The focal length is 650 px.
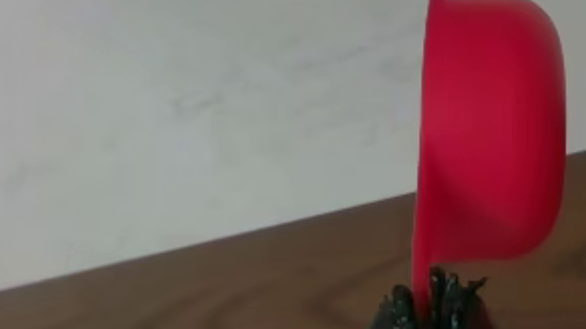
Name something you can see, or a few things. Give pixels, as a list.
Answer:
- scoop [486,147]

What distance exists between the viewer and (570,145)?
46.2 cm

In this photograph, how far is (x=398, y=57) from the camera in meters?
0.465

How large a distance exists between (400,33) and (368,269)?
0.185 metres

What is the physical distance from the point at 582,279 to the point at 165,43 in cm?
35.6

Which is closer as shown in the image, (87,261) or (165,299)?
(165,299)

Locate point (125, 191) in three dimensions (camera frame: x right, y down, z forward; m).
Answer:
(-0.158, 0.025, 0.679)

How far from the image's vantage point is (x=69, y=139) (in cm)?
65.4

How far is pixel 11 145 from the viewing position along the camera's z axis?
27.24 inches

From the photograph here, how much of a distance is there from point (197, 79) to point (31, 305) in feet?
1.380

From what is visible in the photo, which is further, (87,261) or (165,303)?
(87,261)

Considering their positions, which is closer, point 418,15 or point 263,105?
point 418,15

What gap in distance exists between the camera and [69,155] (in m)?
0.670

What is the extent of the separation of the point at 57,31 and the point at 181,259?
257mm

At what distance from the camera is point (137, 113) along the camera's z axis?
59.7cm

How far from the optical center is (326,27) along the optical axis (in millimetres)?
470

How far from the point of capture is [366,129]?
52.0 cm

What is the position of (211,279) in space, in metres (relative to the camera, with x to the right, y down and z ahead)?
(-0.071, 0.106, 0.634)
